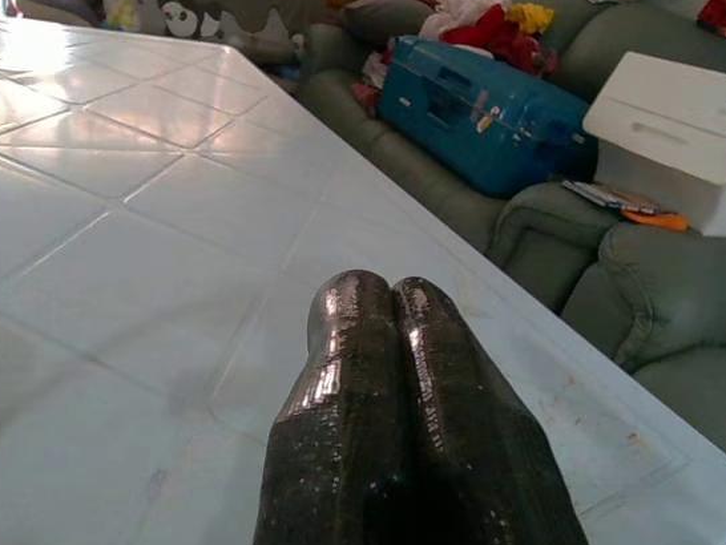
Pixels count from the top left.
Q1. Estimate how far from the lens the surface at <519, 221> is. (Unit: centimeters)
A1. 117.5 centimeters

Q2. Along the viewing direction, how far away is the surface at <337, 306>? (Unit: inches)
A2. 3.3 inches

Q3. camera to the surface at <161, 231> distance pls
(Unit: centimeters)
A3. 30.1 centimeters

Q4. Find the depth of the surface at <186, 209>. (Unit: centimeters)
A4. 33.0 centimeters

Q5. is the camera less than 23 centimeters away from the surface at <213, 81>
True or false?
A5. False

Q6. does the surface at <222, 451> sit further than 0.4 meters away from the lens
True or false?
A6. False

